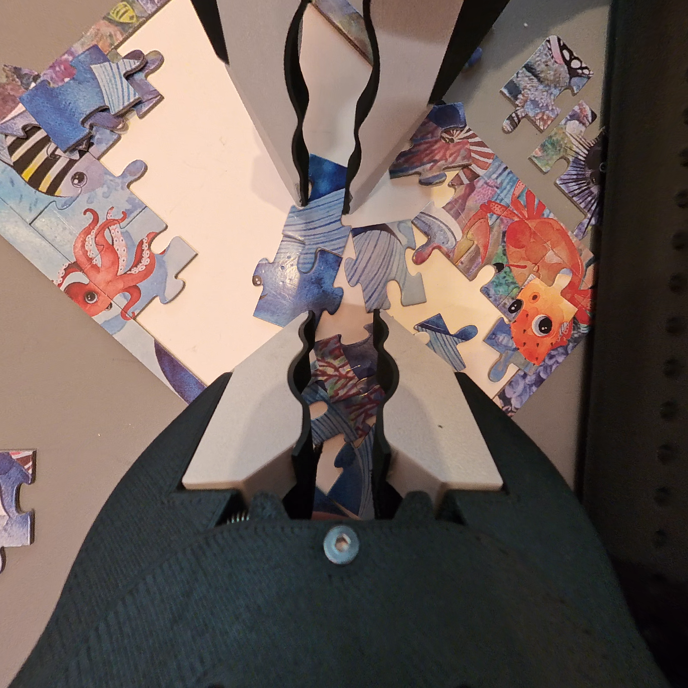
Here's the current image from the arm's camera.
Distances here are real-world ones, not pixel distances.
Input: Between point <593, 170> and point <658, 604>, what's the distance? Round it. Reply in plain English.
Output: I'd say 23 cm.
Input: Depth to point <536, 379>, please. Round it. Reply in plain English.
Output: Approximately 16 cm.
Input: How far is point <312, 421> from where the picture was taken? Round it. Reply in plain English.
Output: Close to 15 cm.
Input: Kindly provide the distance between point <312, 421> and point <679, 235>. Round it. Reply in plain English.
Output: ~21 cm
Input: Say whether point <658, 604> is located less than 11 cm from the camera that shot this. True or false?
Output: False
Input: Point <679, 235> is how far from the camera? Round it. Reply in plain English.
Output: It's about 15 cm away.
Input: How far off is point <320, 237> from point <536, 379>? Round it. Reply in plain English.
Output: About 14 cm.
